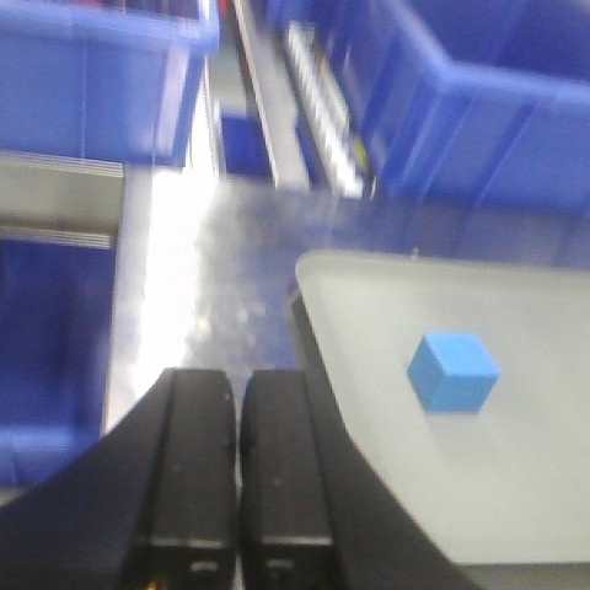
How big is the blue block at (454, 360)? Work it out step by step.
Actual size ~ 4.7 cm
Edges: (453, 410), (455, 333)
Size in the image = sqrt((455 - 453)**2 + (410 - 333)**2) = 77 px
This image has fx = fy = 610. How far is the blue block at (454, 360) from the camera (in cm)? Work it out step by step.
Distance = focal length * actual size / size in the image = 610 * 4.7 / 77 = 37.2 cm
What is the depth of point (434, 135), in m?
0.586
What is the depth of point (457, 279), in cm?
49.0
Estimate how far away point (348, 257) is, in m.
0.471
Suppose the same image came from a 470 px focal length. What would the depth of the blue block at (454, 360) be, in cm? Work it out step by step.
Distance = focal length * actual size / size in the image = 470 * 4.7 / 77 = 28.7 cm
